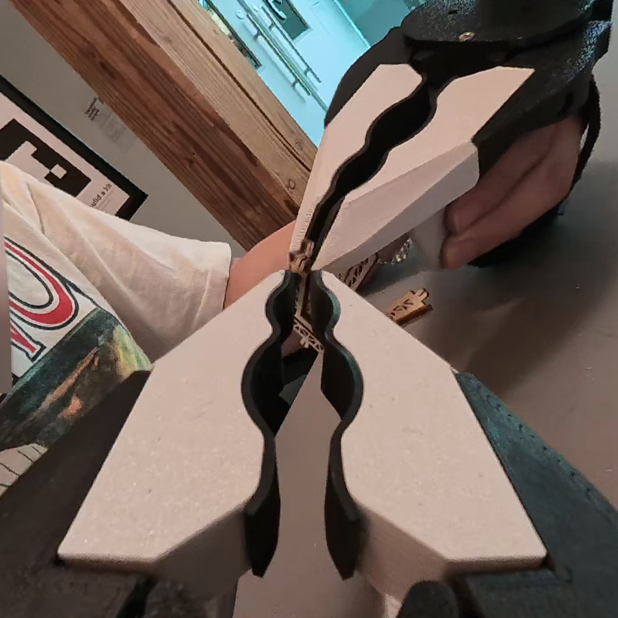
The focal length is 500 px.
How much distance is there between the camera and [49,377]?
32.9cm

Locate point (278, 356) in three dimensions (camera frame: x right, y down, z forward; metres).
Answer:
(-0.007, 0.010, 0.107)

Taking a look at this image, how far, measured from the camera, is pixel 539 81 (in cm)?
16.7

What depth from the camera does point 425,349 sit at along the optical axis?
10.1 cm

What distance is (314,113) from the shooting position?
442.7 cm

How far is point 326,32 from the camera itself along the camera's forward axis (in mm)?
4920

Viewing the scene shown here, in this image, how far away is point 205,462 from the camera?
75 mm

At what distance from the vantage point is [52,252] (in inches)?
14.76

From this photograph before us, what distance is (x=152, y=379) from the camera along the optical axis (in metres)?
0.092

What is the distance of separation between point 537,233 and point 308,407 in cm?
15.6

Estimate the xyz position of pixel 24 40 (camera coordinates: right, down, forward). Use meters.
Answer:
(-1.765, -1.659, 3.120)

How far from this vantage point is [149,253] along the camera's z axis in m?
0.415

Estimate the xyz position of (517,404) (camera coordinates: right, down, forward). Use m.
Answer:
(0.077, 0.035, 0.186)

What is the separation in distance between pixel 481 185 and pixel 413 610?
0.166 m
